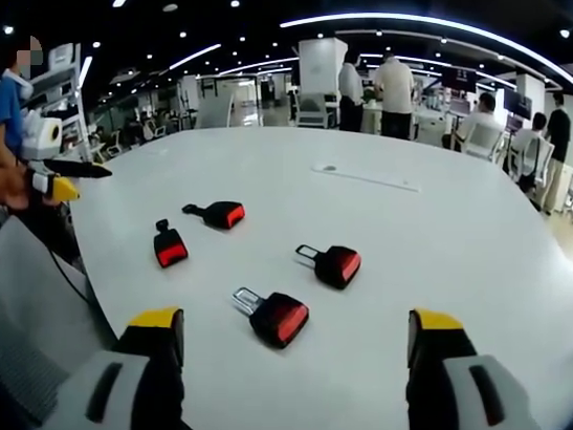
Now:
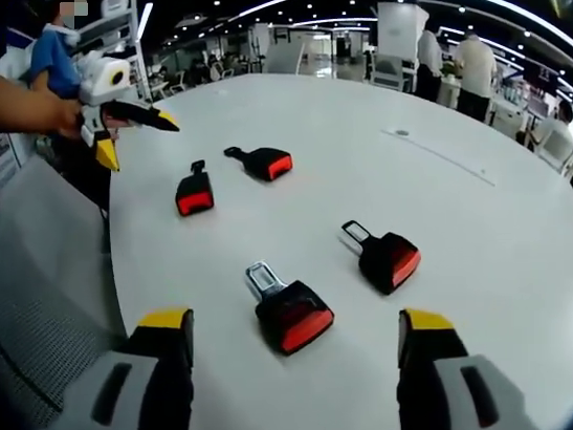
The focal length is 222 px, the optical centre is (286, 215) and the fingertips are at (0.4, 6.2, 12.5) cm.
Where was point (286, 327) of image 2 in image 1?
[276, 322]
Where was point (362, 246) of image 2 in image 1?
[315, 261]
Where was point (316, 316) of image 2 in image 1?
[297, 311]
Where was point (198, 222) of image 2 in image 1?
[177, 271]
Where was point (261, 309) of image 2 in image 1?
[253, 317]
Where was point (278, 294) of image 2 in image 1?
[263, 303]
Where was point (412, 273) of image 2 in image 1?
[357, 270]
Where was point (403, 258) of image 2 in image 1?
[346, 260]
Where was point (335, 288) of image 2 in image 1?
[302, 294]
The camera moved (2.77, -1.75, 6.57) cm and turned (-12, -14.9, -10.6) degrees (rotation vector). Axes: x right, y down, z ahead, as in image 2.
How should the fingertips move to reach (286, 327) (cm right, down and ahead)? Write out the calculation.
In image 1: (276, 322)
Lens distortion: small
Without the rotation = (276, 322) rotated by (12, 14.9, 10.6) degrees = (319, 272)
Disparity in y = 272 - 327 = -55 px
Pixels from centre = 272 - 215 = 57 px
Depth = (focal length * move down - pixels from centre * move ahead) / disparity = (222 * (-1.75) - 57 * 6.57) / (-55) = (-388.5 - 374.49) / (-55) = -762.99 / (-55) = 13.9 cm
Right of the camera ~ 0.0 cm
Down from the camera ~ 7.7 cm
Offset = (right, down, depth) - fingertips = (0.0, 7.7, 13.9) - (0.4, 6.2, 12.5) = (-0.4, 1.5, 1.4) cm
If I closed now, would that point be between the fingertips? maybe
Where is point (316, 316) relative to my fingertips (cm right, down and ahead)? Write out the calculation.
In image 1: (297, 311)
Lens distortion: small
Without the rotation = (297, 311) rotated by (12, 14.9, 10.6) degrees = (341, 268)
Disparity in y = 268 - 316 = -48 px
Pixels from centre = 268 - 215 = 53 px
Depth = (focal length * move down - pixels from centre * move ahead) / disparity = (222 * (-1.75) - 53 * 6.57) / (-48) = (-388.5 - 348.21) / (-48) = -736.71 / (-48) = 15.3 cm
Right of the camera ~ 2.2 cm
Down from the camera ~ 7.5 cm
Offset = (right, down, depth) - fingertips = (2.2, 7.5, 15.3) - (0.4, 6.2, 12.5) = (1.8, 1.3, 2.8) cm
If I closed now, would that point be between the fingertips? no
